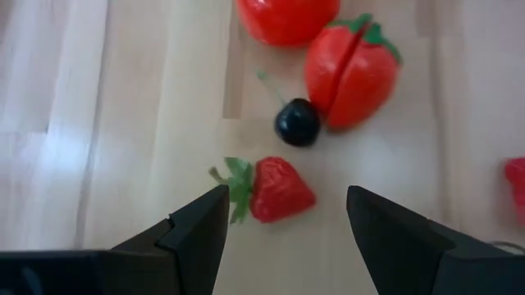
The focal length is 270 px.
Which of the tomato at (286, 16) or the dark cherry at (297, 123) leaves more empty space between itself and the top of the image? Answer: The dark cherry.
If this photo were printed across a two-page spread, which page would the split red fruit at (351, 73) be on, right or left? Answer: Right.
